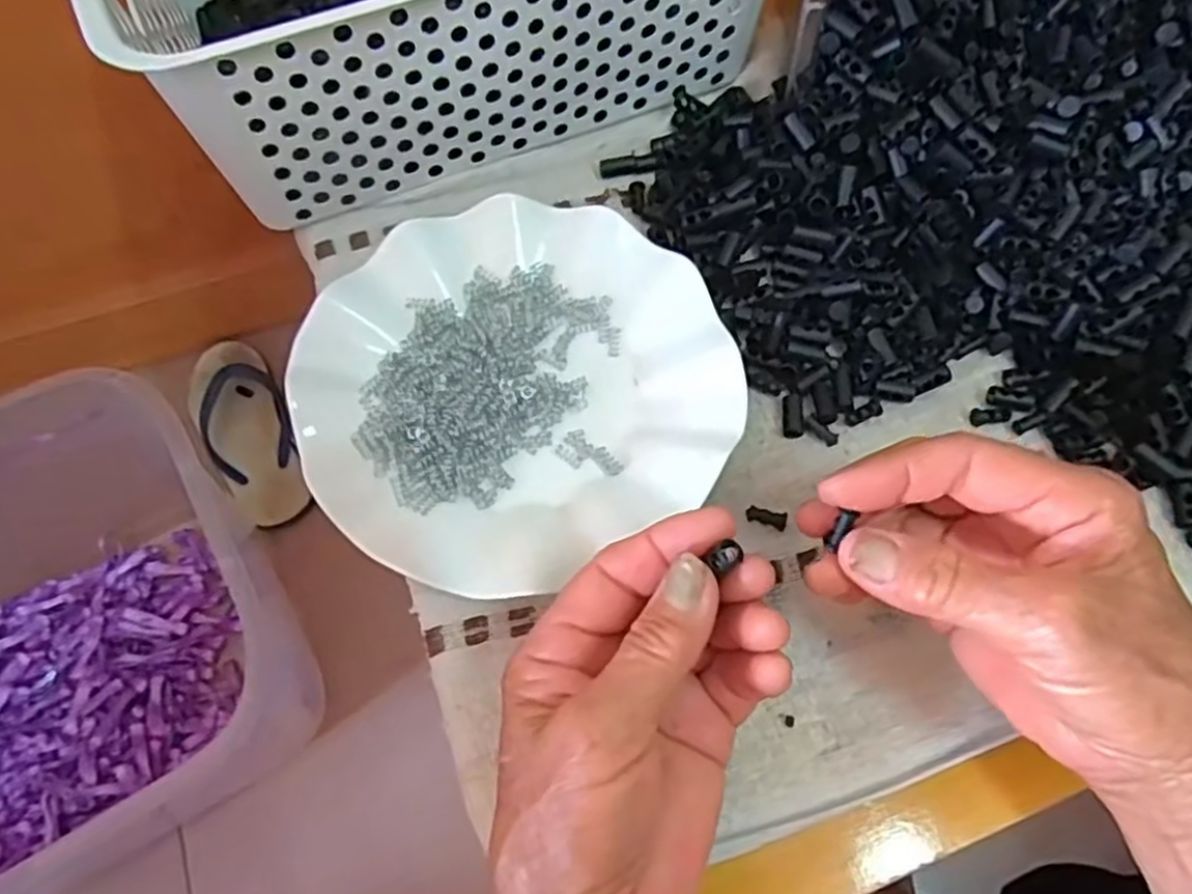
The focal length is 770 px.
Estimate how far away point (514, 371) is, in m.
0.329
